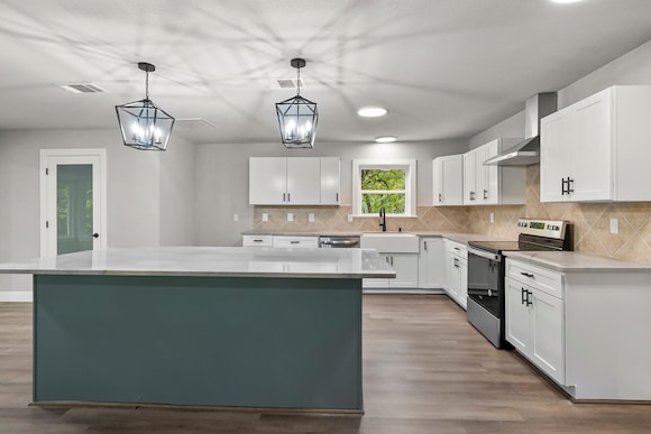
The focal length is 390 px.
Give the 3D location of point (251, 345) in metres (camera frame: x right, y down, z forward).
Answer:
(-0.46, 0.81, 2.43)

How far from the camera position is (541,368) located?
2781 mm

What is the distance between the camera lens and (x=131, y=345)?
8.18 ft

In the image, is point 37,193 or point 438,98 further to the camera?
point 37,193

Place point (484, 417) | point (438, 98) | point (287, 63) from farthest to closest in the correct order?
1. point (438, 98)
2. point (287, 63)
3. point (484, 417)

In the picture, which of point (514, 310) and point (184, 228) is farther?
point (184, 228)

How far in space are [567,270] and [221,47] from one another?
271 centimetres

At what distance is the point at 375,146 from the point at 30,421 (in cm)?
516

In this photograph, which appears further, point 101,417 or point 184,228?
point 184,228

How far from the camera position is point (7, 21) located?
7.54 ft

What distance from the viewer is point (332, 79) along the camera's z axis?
3.22 metres

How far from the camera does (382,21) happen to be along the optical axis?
88.8 inches

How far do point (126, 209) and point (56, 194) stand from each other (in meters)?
1.00

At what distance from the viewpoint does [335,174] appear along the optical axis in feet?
19.3

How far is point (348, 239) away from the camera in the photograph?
5.49m

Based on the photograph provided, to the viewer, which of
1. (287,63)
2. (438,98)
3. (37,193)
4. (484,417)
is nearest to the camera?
(484,417)

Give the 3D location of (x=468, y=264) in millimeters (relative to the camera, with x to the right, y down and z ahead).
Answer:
(1575, 520, 4230)

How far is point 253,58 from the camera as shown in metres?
2.81

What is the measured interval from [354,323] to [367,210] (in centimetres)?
397

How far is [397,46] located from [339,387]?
7.35 feet

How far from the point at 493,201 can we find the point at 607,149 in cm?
190

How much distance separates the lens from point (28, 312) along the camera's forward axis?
189 inches

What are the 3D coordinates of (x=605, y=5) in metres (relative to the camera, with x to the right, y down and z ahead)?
(1.51, -1.14, 2.06)
